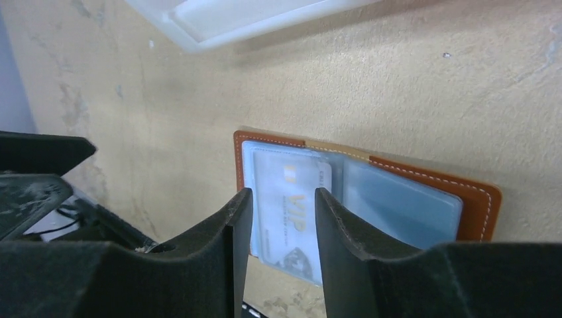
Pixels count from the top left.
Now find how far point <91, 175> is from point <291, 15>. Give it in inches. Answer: Approximately 16.5 in.
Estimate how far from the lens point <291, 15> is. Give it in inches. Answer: Approximately 4.8 in.
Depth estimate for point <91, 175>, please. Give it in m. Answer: Approximately 0.417 m.
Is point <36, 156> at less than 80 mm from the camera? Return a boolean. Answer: False
